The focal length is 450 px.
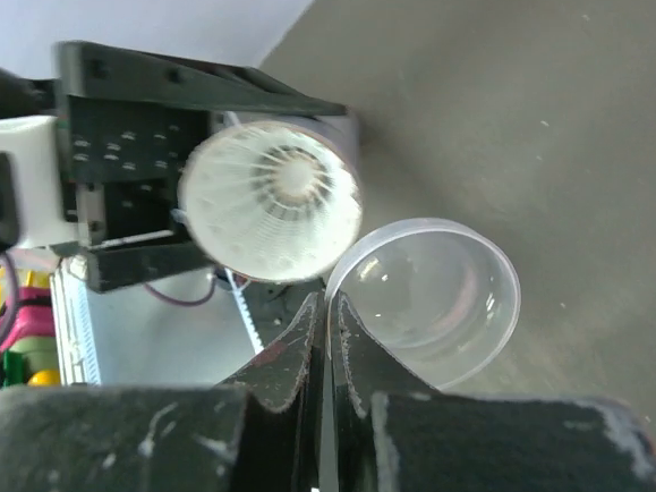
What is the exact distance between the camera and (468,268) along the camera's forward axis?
0.147 m

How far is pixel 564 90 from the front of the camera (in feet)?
1.311

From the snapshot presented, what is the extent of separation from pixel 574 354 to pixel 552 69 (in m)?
0.262

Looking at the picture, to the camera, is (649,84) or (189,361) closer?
(649,84)

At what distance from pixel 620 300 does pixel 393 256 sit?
0.293m

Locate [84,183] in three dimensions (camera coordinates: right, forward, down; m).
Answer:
(-0.112, 0.206, -0.029)

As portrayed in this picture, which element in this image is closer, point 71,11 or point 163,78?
point 163,78

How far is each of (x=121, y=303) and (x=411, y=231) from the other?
2.467ft

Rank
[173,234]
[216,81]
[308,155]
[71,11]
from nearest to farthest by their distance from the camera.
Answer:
[308,155] < [216,81] < [173,234] < [71,11]

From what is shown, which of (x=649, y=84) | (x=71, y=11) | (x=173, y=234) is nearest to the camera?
(x=173, y=234)

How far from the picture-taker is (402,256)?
0.142 meters

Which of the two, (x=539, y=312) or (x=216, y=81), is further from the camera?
(x=539, y=312)

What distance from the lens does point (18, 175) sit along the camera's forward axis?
0.195 m

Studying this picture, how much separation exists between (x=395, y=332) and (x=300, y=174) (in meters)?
0.080

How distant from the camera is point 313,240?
0.184m

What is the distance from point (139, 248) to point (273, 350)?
0.145m

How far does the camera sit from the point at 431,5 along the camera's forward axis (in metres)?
0.513

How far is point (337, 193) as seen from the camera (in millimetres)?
178

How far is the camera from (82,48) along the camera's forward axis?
0.600ft

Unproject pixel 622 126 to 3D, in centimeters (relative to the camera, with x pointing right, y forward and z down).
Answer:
(25.0, 36.4, -10.1)

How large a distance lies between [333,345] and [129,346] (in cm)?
72.6

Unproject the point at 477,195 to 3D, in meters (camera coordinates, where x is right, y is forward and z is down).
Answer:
(0.147, 0.432, -0.050)

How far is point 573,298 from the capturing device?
1.187 feet
